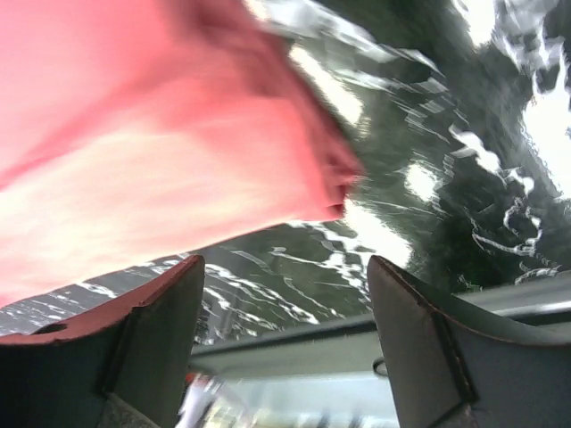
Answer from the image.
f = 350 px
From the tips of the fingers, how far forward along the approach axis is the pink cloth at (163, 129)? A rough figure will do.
Around 6cm forward.
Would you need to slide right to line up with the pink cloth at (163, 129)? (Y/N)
N
